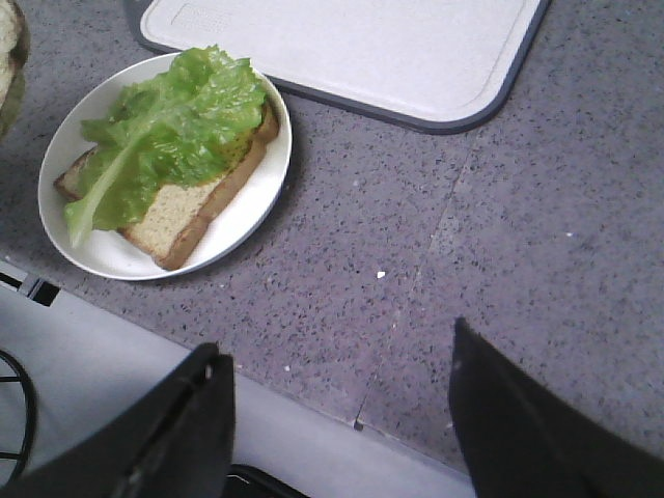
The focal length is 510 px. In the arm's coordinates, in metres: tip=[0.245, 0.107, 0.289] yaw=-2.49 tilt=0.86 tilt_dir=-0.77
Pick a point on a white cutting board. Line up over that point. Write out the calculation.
White cutting board: pixel (427, 64)
Going straight down, the gripper lands at: (400, 452)
Offset right in the picture ≈ 0.042 m
Offset up in the picture ≈ 0.252 m
Picture right, in the arm's axes = (cos(yaw), sin(yaw)) = (cos(-2.49), sin(-2.49)) = (-0.795, -0.606)
Picture up, in the arm's axes = (-sin(yaw), cos(yaw)) = (0.606, -0.795)
Move = offset right × picture right + offset up × picture up = 0.042 × (-0.795, -0.606) + 0.252 × (0.606, -0.795) = (0.119, -0.226) m
Goal = tip + move = (0.245, 0.107) + (0.119, -0.226) = (0.364, -0.119) m
Distance to move = √(0.119² + (-0.226)²) = 0.255 m
Lined up already (within 0.02 m)? 0.255 ≥ 0.02, so no
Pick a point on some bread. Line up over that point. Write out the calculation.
Bread: pixel (181, 213)
Going straight down, the gripper lands at: (400, 452)
Offset right in the picture ≈ -0.128 m
Offset up in the picture ≈ 0.144 m
Picture right, in the arm's axes = (cos(yaw), sin(yaw)) = (cos(-2.49), sin(-2.49)) = (-0.795, -0.606)
Picture up, in the arm's axes = (-sin(yaw), cos(yaw)) = (0.606, -0.795)
Move = offset right × picture right + offset up × picture up = -0.128 × (-0.795, -0.606) + 0.144 × (0.606, -0.795) = (0.189, -0.037) m
Goal = tip + move = (0.245, 0.107) + (0.189, -0.037) = (0.434, 0.070) m
Distance to move = √(0.189² + (-0.037)²) = 0.193 m
Lined up already (within 0.02 m)? 0.193 ≥ 0.02, so no
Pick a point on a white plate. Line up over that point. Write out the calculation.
White plate: pixel (107, 254)
Going straight down, the gripper lands at: (400, 452)
Offset right in the picture ≈ -0.186 m
Offset up in the picture ≈ 0.128 m
Picture right, in the arm's axes = (cos(yaw), sin(yaw)) = (cos(-2.49), sin(-2.49)) = (-0.795, -0.606)
Picture up, in the arm's axes = (-sin(yaw), cos(yaw)) = (0.606, -0.795)
Move = offset right × picture right + offset up × picture up = -0.186 × (-0.795, -0.606) + 0.128 × (0.606, -0.795) = (0.225, 0.011) m
Goal = tip + move = (0.245, 0.107) + (0.225, 0.011) = (0.470, 0.118) m
Distance to move = √(0.225² + 0.011²) = 0.225 m
Lined up already (within 0.02 m)? 0.225 ≥ 0.02, so no
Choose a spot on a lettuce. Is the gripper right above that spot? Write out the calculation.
Lettuce: pixel (176, 127)
Going straight down, the gripper lands at: (400, 452)
Offset right in the picture ≈ -0.121 m
Offset up in the picture ≈ 0.188 m
Picture right, in the arm's axes = (cos(yaw), sin(yaw)) = (cos(-2.49), sin(-2.49)) = (-0.795, -0.606)
Picture up, in the arm's axes = (-sin(yaw), cos(yaw)) = (0.606, -0.795)
Move = offset right × picture right + offset up × picture up = -0.121 × (-0.795, -0.606) + 0.188 × (0.606, -0.795) = (0.210, -0.076) m
Goal = tip + move = (0.245, 0.107) + (0.210, -0.076) = (0.455, 0.031) m
Distance to move = √(0.210² + (-0.076)²) = 0.223 m
Lined up (within 0.02 m)? 0.223 ≥ 0.02, so no
